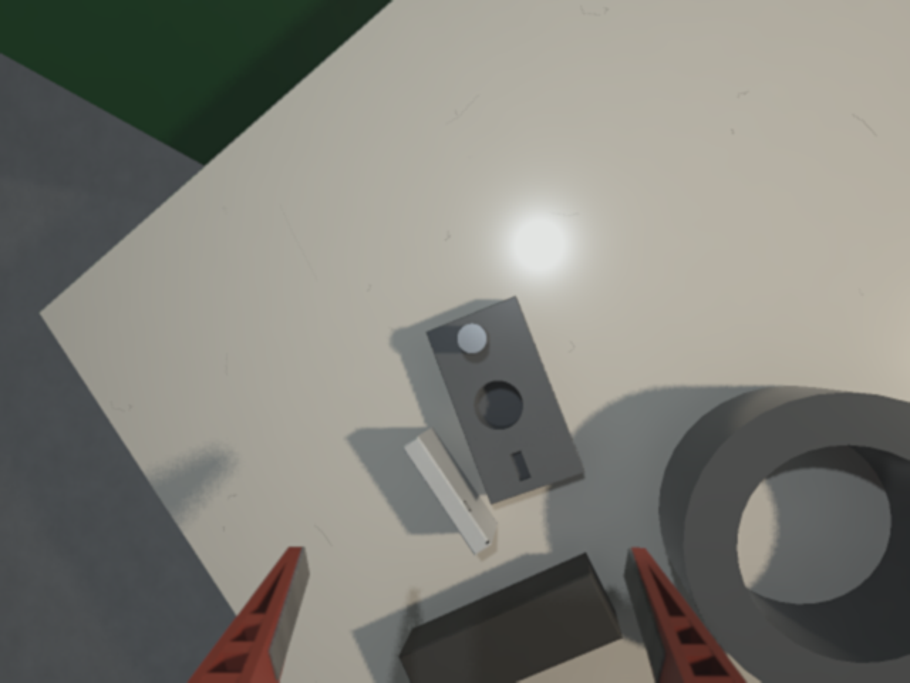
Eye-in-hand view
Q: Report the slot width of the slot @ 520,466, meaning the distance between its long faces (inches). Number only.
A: 0.2
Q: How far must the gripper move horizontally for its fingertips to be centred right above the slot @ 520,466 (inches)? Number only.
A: 0.3
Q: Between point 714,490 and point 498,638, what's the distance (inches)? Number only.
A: 4.3
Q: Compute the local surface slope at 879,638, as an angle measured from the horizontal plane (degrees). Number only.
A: 90
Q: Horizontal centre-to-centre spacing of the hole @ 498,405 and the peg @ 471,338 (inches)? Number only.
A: 1.2
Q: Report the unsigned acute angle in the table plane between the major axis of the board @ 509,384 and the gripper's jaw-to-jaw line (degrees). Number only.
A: 69
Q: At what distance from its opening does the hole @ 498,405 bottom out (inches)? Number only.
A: 0.6
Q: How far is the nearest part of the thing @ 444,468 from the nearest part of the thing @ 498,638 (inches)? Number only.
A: 1.1
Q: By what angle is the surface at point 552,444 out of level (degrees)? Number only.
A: 0
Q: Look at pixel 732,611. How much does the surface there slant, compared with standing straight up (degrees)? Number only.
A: 90
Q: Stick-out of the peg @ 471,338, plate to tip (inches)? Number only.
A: 0.6
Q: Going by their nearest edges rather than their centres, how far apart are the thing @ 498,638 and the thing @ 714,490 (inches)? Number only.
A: 1.3
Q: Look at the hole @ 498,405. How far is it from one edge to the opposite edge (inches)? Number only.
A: 0.9
